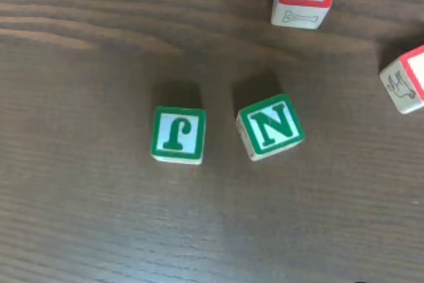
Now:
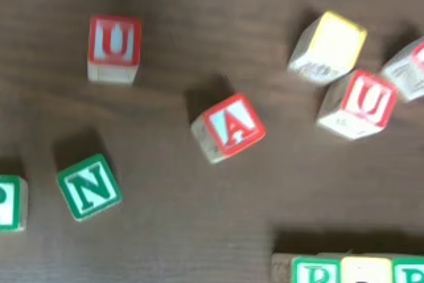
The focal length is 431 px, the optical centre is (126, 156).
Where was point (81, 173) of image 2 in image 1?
[264, 111]
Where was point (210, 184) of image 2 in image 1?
[398, 136]
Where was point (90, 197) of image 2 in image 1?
[272, 134]
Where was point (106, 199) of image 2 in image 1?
[288, 137]
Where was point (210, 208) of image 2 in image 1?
[396, 160]
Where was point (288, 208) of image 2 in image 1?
out of view
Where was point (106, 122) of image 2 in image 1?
[287, 66]
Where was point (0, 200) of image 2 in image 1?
[185, 130]
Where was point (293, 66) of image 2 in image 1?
out of view
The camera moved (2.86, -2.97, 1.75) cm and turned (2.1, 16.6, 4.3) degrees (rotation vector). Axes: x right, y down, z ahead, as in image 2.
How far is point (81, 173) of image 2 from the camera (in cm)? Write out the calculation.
Match in image 1: (264, 111)
Lens distortion: small
With the camera's turn undone = (264, 111) rotated by (-2.1, -16.6, -4.3) degrees = (132, 124)
Shift in x = 132 − 81 = 51 px
Pixels from centre = 132 − 126 = 6 px
Depth = (focal length × move right − pixels from centre × move ahead) / shift = (431 × 2.86 − 6 × 1.75) / 51 = (1232.66 − 10.5) / 51 = 1222.16 / 51 = 24.0 cm
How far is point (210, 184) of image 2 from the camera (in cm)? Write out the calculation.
Match in image 1: (398, 136)
Lens distortion: small
With the camera's turn undone = (398, 136) rotated by (-2.1, -16.6, -4.3) degrees = (245, 140)
Shift in y = 140 − 184 = -44 px
Pixels from centre = 140 − 156 = -16 px
Depth = (focal length × move down − pixels from centre × move ahead) / shift = (431 × (-2.97) − (-16) × 1.75) / (-44) = (-1280.07 − (-28)) / (-44) = -1252.07 / (-44) = 28.5 cm
